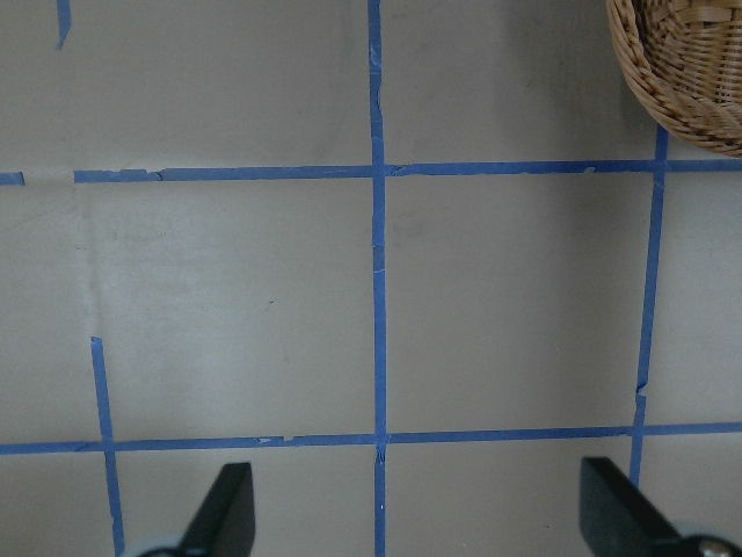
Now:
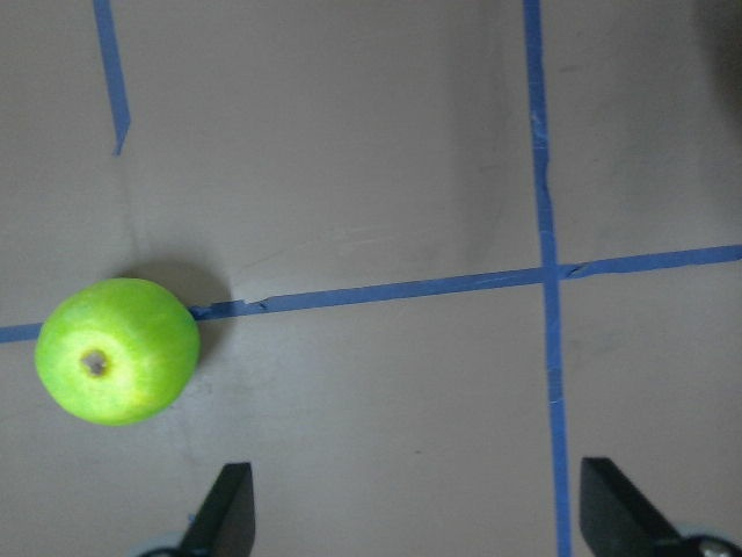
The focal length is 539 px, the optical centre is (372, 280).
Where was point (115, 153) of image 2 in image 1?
[57, 48]
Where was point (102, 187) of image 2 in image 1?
[45, 70]
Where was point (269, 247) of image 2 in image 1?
[167, 129]
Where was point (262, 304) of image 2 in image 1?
[159, 174]
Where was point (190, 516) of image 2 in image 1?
[93, 338]
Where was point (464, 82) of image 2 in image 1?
[319, 18]
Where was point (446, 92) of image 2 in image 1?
[306, 23]
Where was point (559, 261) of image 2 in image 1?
[385, 162]
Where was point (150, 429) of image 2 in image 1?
[67, 265]
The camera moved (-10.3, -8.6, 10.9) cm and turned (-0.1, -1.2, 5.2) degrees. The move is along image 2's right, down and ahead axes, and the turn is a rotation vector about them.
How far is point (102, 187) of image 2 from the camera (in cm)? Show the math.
Match in image 1: (45, 70)
Lens distortion: small
With the camera's turn undone = (45, 70) rotated by (0.1, 1.2, -5.2) degrees = (43, 101)
Parallax in y = 101 - 187 = -86 px
Pixels from centre = 101 - 280 = -179 px
Depth = (focal length * move down - pixels from centre * move ahead) / parallax = (539 * (-8.6) - (-179) * 10.9) / (-86) = (-4635.4 - (-1951.1)) / (-86) = -2684.3 / (-86) = 31.2 cm
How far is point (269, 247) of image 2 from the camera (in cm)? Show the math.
Match in image 1: (167, 129)
Lens distortion: small
With the camera's turn undone = (167, 129) rotated by (0.1, 1.2, -5.2) degrees = (167, 148)
Parallax in x = 167 - 269 = -102 px
Pixels from centre = 167 - 372 = -205 px
Depth = (focal length * move right - pixels from centre * move ahead) / parallax = (539 * (-10.3) - (-205) * 10.9) / (-102) = (-5551.7 - (-2234.5)) / (-102) = -3317.2 / (-102) = 32.5 cm
